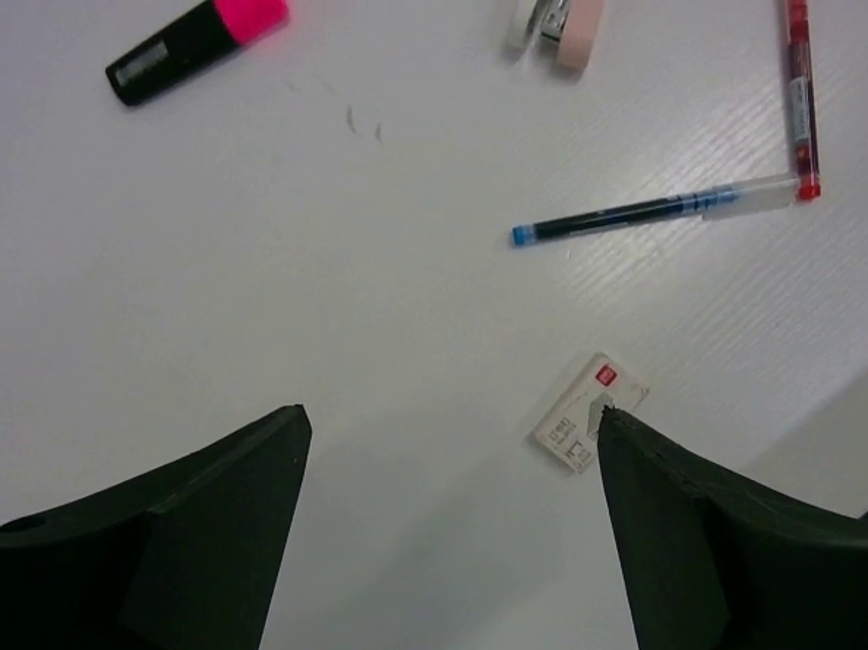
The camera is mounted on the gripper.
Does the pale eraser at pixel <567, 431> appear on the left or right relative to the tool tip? Right.
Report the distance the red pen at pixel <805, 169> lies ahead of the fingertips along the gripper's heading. Approximately 16.7 centimetres.
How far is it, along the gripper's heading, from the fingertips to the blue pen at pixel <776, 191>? Approximately 16.2 centimetres.
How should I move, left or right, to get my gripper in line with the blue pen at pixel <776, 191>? Right.
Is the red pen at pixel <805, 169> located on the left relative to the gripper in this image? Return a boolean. False
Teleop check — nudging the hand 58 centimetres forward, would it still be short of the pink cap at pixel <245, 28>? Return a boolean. False
